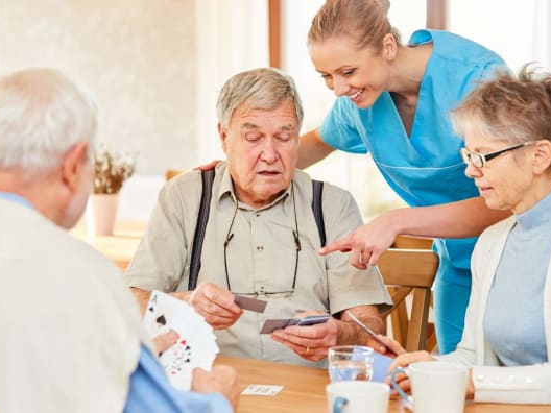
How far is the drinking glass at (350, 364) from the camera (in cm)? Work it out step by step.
Opposite edges: (328, 364), (373, 364)
Actual size ≈ 8.4 cm
Size in pixels = 373 - 328 = 45 px
Focal length ≈ 1010 px
Depth = focal length * actual size / size in pixels = 1010 * 8.4 / 45 = 188.5 cm
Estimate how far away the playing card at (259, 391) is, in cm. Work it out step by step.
Opposite edges: (243, 389), (281, 390)
Actual size ≈ 7.6 cm
Size in pixels = sqrt((281 - 243)^2 + (390 - 389)^2) = 38 px
Depth = focal length * actual size / size in pixels = 1010 * 7.6 / 38 = 202.0 cm
